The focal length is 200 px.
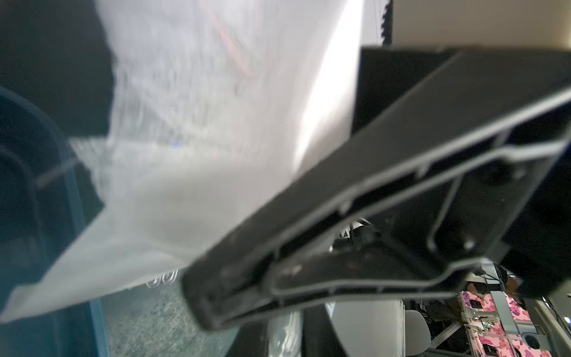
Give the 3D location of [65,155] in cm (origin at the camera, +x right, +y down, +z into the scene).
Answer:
(-14.7, -1.1, 13.6)

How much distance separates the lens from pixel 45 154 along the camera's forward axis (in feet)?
0.473

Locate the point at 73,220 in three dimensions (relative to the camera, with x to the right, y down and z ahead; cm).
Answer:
(-13.9, 3.0, 13.3)

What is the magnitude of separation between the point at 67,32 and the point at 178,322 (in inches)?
12.39

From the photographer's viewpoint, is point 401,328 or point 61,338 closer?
point 61,338

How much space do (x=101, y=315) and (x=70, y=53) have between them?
24.3 cm

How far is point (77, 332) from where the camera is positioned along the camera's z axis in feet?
0.476

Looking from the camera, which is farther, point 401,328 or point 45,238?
point 401,328

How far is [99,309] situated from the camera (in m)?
0.131

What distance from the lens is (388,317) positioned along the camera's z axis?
66.6 centimetres

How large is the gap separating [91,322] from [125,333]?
3.05 inches

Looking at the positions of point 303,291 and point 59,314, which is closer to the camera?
point 303,291

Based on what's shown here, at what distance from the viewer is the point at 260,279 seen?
5.9 centimetres

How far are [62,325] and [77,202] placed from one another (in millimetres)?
98

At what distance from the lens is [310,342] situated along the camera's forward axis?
2.41 inches

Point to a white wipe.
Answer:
(191,161)

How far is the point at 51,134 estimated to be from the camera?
0.436 ft

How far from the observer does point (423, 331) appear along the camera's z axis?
3.142 feet
